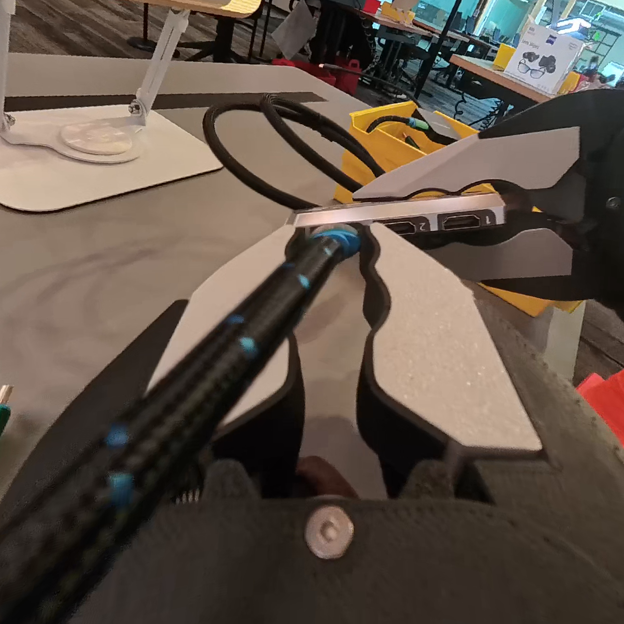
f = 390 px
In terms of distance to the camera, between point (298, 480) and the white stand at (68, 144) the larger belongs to the white stand at (68, 144).
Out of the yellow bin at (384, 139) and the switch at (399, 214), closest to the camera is the switch.
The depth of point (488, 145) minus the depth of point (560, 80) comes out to -136.0 centimeters.
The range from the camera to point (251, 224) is 37.8 centimeters.
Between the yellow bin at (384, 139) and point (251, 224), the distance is 16.3 centimeters.
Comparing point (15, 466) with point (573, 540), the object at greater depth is point (15, 466).
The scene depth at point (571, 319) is 42.5 centimeters.
